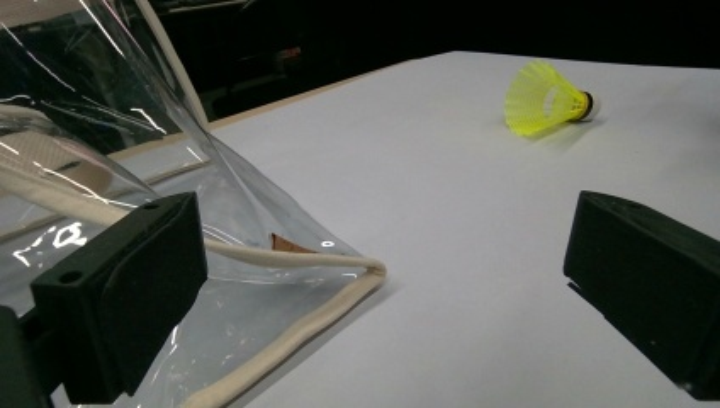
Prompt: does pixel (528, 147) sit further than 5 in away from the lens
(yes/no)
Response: yes

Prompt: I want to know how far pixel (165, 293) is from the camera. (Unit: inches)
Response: 3.0 in

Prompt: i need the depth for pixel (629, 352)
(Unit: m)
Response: 0.152 m

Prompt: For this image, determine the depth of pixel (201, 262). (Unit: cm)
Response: 9.1 cm

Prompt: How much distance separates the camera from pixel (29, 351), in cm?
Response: 5.2 cm

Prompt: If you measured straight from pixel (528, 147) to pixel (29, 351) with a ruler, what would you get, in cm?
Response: 34.1 cm

